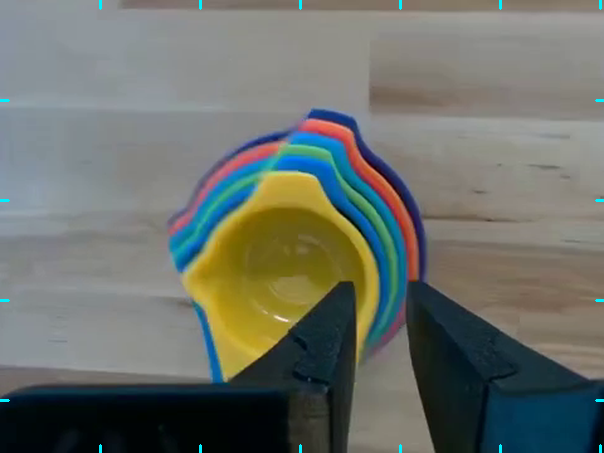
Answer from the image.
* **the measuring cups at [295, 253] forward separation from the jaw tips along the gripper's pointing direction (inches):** 1.1
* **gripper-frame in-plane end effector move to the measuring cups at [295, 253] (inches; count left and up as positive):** [1.1, 0.0]
